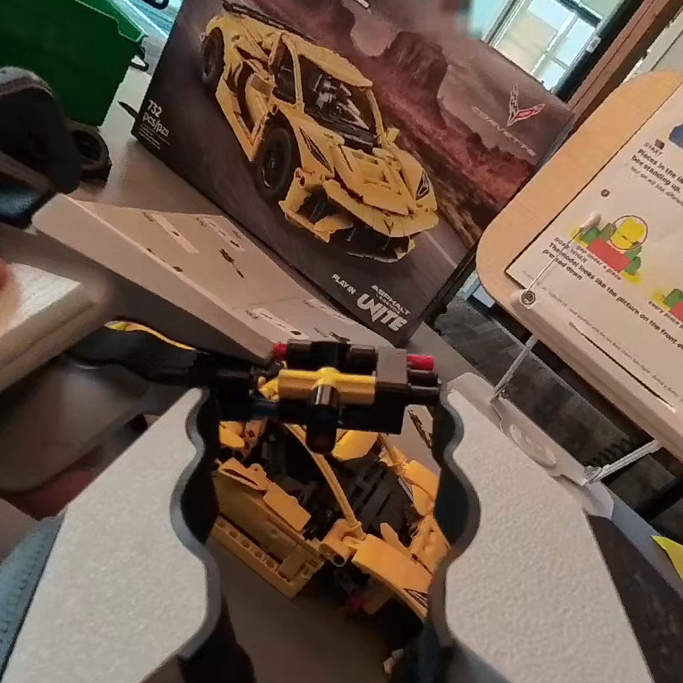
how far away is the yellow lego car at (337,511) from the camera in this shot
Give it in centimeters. about 26.7 centimeters
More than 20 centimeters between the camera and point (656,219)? yes
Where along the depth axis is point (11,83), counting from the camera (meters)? about 0.220 meters
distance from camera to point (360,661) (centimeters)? about 24.7 centimeters
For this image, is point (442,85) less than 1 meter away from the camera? yes
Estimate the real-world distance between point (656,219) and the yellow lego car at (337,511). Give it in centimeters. about 39.5 centimeters
